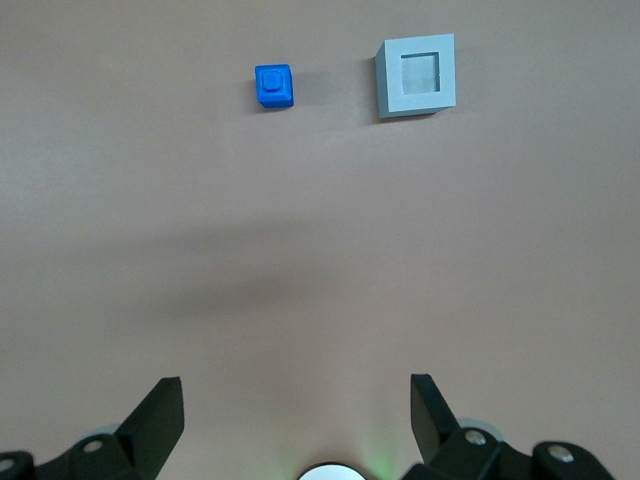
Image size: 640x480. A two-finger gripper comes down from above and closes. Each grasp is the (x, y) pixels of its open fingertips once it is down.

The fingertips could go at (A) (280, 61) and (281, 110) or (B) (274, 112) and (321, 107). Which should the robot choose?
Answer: A

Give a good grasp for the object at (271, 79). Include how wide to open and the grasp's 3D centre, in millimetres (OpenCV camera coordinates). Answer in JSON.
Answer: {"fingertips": [[250, 87], [298, 85]], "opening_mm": 66, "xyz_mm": [-69, -213, 532]}

